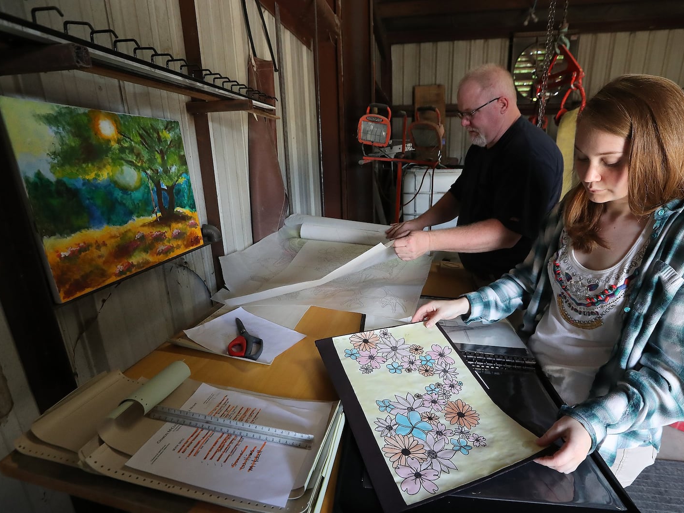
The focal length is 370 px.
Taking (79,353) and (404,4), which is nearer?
(79,353)

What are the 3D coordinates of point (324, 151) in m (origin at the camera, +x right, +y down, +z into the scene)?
(-0.11, -0.69, 2.42)

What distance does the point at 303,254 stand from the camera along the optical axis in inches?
54.8

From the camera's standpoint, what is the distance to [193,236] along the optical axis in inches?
40.9

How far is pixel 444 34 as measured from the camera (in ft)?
15.7

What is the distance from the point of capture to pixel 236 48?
131 centimetres

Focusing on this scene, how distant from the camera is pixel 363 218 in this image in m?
3.39

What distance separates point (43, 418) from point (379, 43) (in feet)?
15.6

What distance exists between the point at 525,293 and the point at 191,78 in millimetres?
1002

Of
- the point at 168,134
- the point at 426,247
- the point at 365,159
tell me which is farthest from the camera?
the point at 365,159

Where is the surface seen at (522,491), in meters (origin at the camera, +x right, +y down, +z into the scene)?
(0.26, 0.33, 0.51)

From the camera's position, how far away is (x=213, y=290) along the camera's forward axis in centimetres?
125

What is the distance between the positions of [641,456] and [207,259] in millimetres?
1252

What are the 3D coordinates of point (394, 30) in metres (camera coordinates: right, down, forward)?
(0.71, -3.02, 4.87)

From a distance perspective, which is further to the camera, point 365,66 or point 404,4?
point 404,4

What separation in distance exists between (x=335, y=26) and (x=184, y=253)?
1.82 metres

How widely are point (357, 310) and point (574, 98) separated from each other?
5.29m

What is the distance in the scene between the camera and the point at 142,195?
2.84 feet

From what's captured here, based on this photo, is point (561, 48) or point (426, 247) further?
point (561, 48)

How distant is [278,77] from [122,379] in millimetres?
1447

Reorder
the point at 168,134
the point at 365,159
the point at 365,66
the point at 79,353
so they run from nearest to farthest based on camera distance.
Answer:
the point at 79,353, the point at 168,134, the point at 365,159, the point at 365,66

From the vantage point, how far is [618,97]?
68cm

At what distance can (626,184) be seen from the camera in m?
0.71
